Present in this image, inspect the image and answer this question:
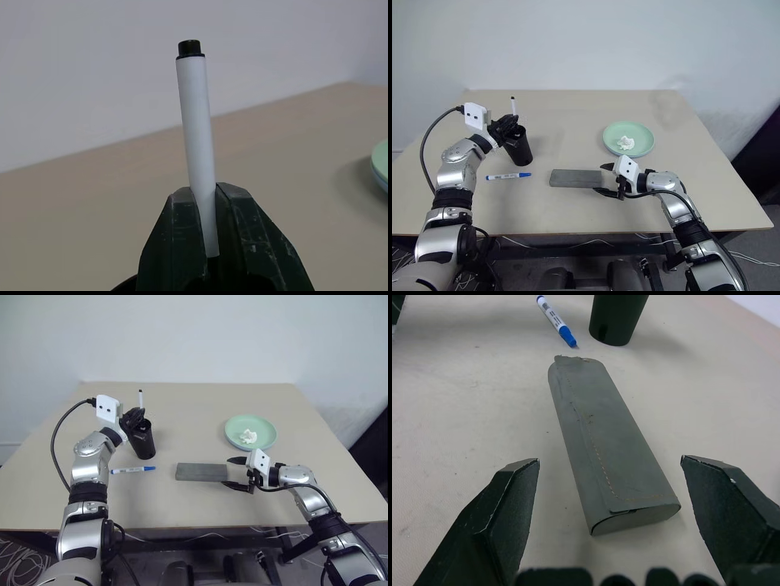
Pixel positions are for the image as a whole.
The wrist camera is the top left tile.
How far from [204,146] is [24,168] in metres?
0.499

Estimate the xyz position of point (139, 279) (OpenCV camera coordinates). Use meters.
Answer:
(-0.011, 0.028, 0.060)

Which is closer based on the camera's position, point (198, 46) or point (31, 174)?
point (198, 46)

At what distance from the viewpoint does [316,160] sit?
435 mm

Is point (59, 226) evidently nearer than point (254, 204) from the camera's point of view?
No

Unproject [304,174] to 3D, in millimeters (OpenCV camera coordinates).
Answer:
(145, 38, 406)

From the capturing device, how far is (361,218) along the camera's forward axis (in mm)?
315

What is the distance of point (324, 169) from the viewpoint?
1.347 feet

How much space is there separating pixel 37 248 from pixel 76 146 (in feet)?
0.953

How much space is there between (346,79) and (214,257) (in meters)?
0.860

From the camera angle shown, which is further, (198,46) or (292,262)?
(198,46)

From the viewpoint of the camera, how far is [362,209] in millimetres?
325

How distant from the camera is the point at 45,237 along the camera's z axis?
1.063 feet

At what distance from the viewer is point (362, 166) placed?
406mm

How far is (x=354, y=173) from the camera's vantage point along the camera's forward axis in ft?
1.293

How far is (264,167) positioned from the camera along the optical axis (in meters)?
0.433
